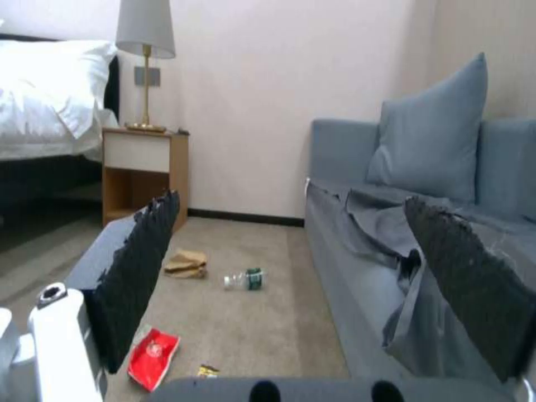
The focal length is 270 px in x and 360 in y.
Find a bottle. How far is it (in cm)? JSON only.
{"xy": [250, 280], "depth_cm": 109.4}
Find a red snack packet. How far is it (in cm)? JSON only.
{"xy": [151, 356], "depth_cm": 68.0}
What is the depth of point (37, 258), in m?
1.164
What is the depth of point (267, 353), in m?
0.792
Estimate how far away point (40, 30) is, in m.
1.813
